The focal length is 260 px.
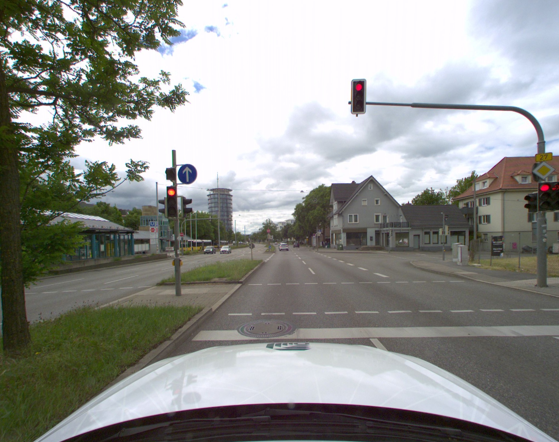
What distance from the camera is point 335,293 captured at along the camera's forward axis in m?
7.68

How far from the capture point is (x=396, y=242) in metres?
39.6

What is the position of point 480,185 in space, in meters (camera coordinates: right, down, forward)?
(33.87, -5.84, 44.51)

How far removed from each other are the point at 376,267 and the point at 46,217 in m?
15.5

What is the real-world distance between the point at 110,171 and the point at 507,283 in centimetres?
1190

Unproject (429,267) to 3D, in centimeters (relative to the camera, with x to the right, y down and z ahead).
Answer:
(821, 251, 1415)

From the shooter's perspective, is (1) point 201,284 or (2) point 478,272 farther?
(2) point 478,272

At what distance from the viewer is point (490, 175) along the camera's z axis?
139 ft

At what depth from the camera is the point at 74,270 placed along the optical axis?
18428 millimetres

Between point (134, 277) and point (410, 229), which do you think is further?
point (410, 229)

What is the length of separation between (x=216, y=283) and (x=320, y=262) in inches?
443

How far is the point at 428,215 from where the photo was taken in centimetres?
4085

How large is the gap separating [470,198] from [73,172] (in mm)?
55642

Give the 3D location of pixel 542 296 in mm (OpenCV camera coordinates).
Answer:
(7146, 2031, 6912)

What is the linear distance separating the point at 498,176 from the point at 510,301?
46690 mm

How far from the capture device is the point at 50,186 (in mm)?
3906

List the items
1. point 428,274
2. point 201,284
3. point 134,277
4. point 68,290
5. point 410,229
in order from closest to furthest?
point 201,284, point 68,290, point 428,274, point 134,277, point 410,229

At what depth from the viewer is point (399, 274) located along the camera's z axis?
12044mm

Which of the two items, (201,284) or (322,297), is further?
(201,284)

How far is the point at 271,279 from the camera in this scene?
36.1ft

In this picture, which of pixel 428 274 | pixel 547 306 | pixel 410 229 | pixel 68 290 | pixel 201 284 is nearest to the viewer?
pixel 547 306

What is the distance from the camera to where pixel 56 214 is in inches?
137

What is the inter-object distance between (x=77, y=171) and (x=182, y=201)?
3.73 meters
